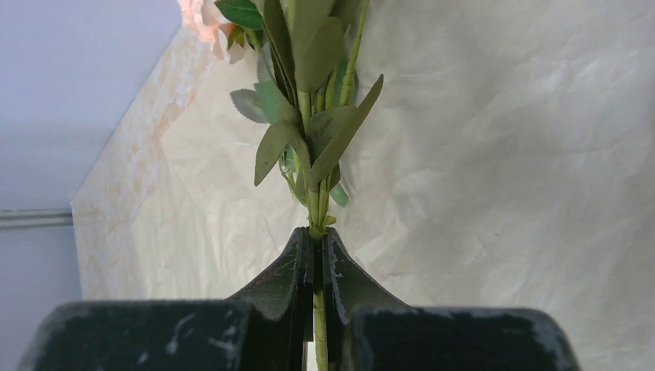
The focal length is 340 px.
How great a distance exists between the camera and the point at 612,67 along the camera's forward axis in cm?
13.8

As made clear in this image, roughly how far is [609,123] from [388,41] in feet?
0.40

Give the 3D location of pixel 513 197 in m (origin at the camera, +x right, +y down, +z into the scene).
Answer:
(0.088, 0.006, 0.160)

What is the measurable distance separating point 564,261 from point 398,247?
81 mm

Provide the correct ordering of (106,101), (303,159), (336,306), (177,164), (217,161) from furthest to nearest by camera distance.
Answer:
(106,101) > (177,164) > (217,161) > (303,159) > (336,306)

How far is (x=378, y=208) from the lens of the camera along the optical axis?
209 millimetres

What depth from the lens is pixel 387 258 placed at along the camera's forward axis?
20.3 centimetres

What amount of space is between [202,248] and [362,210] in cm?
20.3

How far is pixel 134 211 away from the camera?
0.47 metres

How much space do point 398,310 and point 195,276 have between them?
1.191 feet

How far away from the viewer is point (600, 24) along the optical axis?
0.462 feet

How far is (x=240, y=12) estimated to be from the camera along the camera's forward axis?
8.47 inches

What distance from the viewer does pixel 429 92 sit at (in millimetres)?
189

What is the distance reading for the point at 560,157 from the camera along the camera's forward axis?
0.15 m

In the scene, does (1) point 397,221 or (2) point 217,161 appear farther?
(2) point 217,161

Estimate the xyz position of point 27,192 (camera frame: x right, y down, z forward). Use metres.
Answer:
(-0.546, 0.012, 0.612)

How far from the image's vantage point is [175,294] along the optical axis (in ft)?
1.26

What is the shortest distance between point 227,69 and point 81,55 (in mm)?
209

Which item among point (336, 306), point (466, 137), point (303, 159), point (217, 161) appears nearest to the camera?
point (336, 306)

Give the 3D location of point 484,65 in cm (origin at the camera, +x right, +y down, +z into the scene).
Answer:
(7.9, -6.0, 17.0)

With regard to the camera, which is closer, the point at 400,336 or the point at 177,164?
the point at 400,336

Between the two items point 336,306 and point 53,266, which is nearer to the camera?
point 336,306

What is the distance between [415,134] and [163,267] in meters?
0.35
